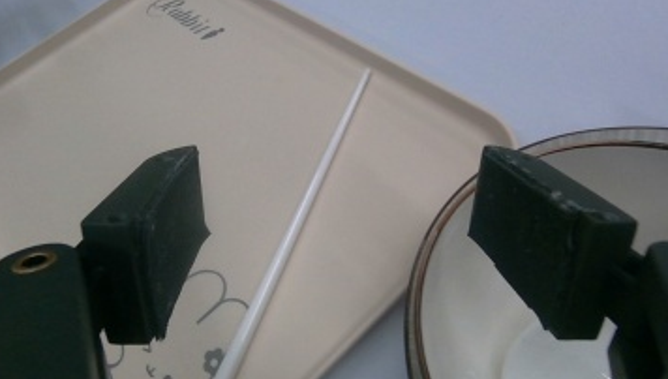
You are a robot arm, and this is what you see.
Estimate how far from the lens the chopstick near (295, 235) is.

I'd say 211 millimetres.

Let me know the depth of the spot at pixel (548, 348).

The depth is 139 millimetres.

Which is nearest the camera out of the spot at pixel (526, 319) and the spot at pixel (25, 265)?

That's the spot at pixel (25, 265).

